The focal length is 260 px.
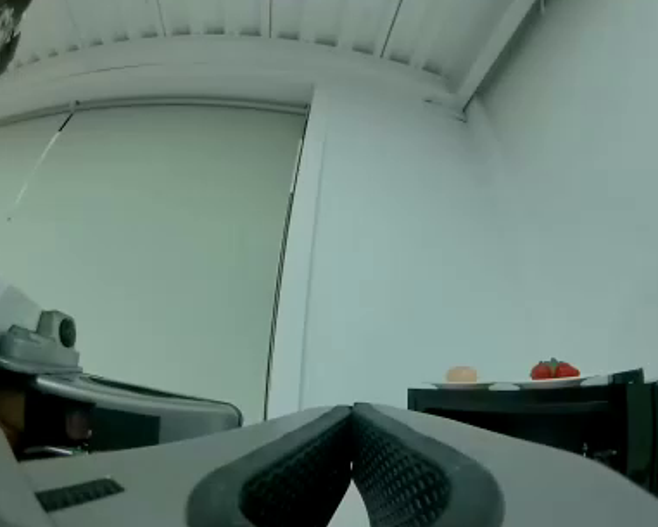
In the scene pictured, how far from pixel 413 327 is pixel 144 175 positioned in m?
1.577

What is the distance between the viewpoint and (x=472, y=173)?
131.3cm

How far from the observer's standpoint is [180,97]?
1533mm

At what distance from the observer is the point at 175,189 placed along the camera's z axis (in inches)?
50.64

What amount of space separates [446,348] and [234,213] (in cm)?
114.3

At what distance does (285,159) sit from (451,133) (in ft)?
3.367

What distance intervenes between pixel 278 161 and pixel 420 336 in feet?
3.865

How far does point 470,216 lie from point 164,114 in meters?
1.953

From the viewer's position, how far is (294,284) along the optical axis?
906 millimetres

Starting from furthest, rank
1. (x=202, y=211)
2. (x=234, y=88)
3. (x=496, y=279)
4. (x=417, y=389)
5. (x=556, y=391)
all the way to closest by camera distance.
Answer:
1. (x=234, y=88)
2. (x=202, y=211)
3. (x=496, y=279)
4. (x=417, y=389)
5. (x=556, y=391)

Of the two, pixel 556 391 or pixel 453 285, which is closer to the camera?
pixel 556 391

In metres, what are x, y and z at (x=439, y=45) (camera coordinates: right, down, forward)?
(0.688, -1.462, 1.364)

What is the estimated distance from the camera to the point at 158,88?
1454 millimetres

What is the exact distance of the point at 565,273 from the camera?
0.809 meters

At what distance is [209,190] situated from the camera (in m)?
1.308

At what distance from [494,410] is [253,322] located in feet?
3.185

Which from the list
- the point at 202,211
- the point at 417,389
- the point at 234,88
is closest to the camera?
the point at 417,389

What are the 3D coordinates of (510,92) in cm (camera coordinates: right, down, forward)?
(101.5, -101.4, 115.5)

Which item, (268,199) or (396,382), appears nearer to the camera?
(396,382)

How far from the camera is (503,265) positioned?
1.081 metres

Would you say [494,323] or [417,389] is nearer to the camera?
[417,389]

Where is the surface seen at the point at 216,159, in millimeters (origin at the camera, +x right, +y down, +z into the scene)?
(-635, -581, 1387)

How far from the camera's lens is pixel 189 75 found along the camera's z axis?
1395 millimetres
